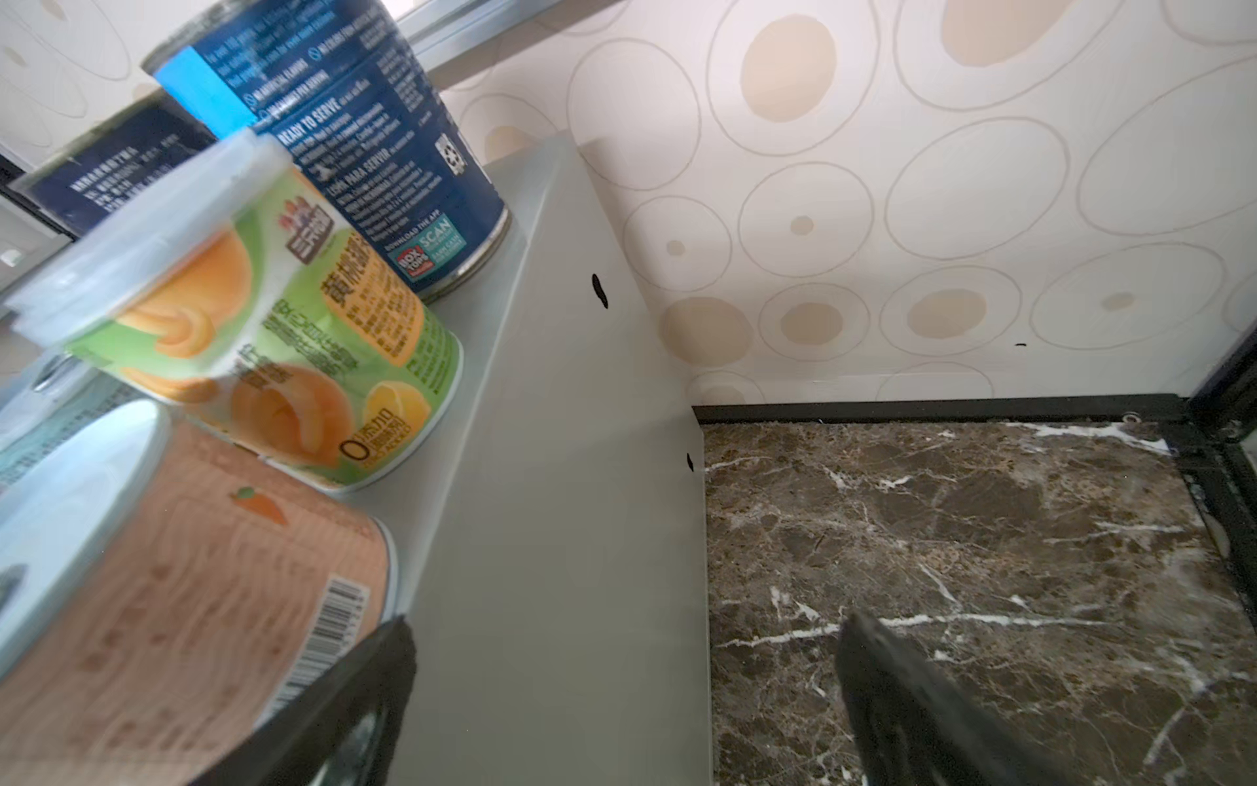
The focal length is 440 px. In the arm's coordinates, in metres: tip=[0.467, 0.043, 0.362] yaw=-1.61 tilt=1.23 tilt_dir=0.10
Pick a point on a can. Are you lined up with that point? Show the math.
Can: at (194, 582)
Going straight down, the gripper lands at: (792, 760)
Error right in the picture ≈ -0.071 m
Error up in the picture ≈ 0.005 m
Picture right, in the arm's axes = (cos(yaw), sin(yaw)) = (cos(-1.61), sin(-1.61)) = (-0.039, -0.999)
Picture up, in the arm's axes = (-sin(yaw), cos(yaw)) = (0.999, -0.039)
Move = error right * picture right + error up * picture up = -0.071 * (-0.039, -0.999) + 0.005 * (0.999, -0.039) = (0.008, 0.071) m
New position = tip + move = (0.467, 0.043) + (0.008, 0.071) = (0.475, 0.114) m
Length of the move = sqrt(0.008^2 + 0.071^2) = 0.071 m
Lined up (within 0.02 m)? 0.071 >= 0.02, so no
